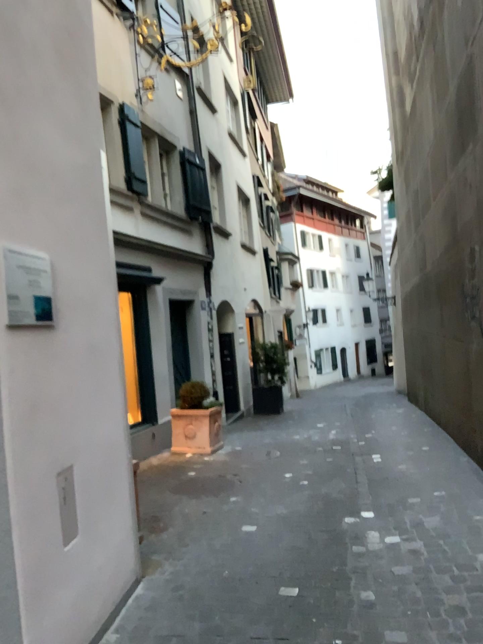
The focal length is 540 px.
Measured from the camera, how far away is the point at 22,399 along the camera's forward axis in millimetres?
2008

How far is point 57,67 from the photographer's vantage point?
2.60 m

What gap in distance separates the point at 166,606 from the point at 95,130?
256 centimetres

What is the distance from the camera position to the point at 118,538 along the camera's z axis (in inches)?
112

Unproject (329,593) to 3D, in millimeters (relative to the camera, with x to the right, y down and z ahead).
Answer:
(459, 1436, 2779)

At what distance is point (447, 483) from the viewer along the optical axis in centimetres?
467

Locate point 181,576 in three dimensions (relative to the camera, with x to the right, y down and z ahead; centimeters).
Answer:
(-34, 149, 309)

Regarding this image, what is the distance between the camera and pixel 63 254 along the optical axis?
2.46m

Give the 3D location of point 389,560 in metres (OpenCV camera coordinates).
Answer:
(0.87, 1.43, 3.14)

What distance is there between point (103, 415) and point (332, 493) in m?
2.51

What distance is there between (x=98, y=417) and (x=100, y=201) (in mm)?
1205

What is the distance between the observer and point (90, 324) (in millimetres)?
2740

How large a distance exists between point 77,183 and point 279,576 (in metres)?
2.38

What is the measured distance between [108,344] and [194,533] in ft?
5.48

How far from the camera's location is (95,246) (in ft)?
9.60

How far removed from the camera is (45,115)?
2.40 meters

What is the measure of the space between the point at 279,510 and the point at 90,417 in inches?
82.3

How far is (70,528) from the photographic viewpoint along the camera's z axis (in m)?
2.29
